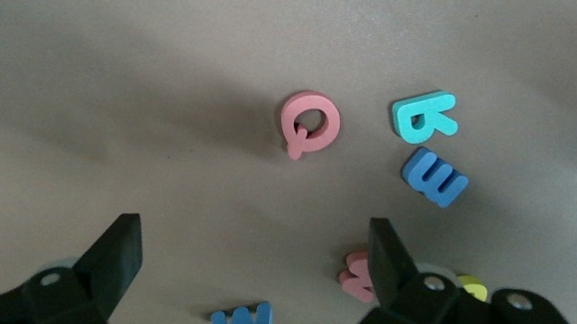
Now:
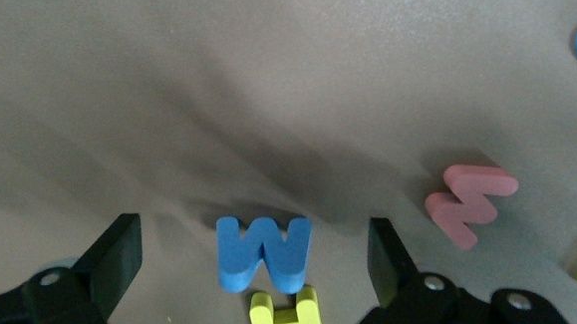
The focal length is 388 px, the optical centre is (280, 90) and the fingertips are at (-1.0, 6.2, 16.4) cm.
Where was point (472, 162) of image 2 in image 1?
[363, 250]
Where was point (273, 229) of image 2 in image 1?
[246, 315]
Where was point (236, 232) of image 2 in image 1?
[224, 321]
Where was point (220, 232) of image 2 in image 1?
[215, 323]
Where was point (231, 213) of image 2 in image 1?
[219, 309]
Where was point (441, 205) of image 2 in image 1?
[348, 279]
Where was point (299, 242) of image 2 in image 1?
[264, 320]
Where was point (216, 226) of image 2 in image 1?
[211, 319]
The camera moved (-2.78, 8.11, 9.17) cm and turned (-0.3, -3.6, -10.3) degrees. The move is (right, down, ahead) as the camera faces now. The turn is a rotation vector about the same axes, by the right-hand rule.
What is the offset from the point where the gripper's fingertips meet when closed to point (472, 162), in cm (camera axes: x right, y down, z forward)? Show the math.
In image 1: (363, 250)
Lens distortion: small
Corrected for the turn = (363, 250) rotated by (0.3, 3.6, 10.3) degrees = (358, 264)
Disparity in x = 358 − 472 = -114 px
Pixels from centre = 358 − 280 = 78 px
Depth = (focal length × move right − pixels from centre × move ahead) ÷ disparity = (388 × (-2.78) − 78 × 9.17) ÷ (-114) = (-1078.64 − 715.26) ÷ (-114) = -1793.9 ÷ (-114) = 15.7 cm
Right of the camera = (x − centre x) × depth ÷ focal length = (472 − 280) × 15.7 ÷ 388 = 7.8 cm
Down from the camera = (y − centre y) × depth ÷ focal length = (162 − 90) × 15.7 ÷ 388 = 2.9 cm
From the fingertips = (right, down, depth) − fingertips = (7.8, 2.9, 15.7) − (-1.0, 6.2, 16.4) = (8.8, -3.3, -0.7) cm
Between the fingers? no
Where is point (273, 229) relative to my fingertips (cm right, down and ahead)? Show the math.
In image 1: (246, 315)
Lens distortion: small
Corrected for the turn = (246, 315) rotated by (0.3, 3.6, 10.3) degrees = (231, 303)
Disparity in y = 303 − 229 = 74 px
Pixels from centre = 303 − 90 = 213 px
Depth = (focal length × move down − pixels from centre × move ahead) ÷ disparity = (388 × 8.11 − 213 × 9.17) ÷ 74 = (3146.68 − 1953.21) ÷ 74 = 1193.47 ÷ 74 = 16.1 cm
Right of the camera = (x − centre x) × depth ÷ focal length = (273 − 280) × 16.1 ÷ 388 = -0.3 cm
Down from the camera = (y − centre y) × depth ÷ focal length = (229 − 90) × 16.1 ÷ 388 = 5.8 cm
From the fingertips = (right, down, depth) − fingertips = (-0.3, 5.8, 16.1) − (-1.0, 6.2, 16.4) = (0.7, -0.4, -0.3) cm
Between the fingers? yes
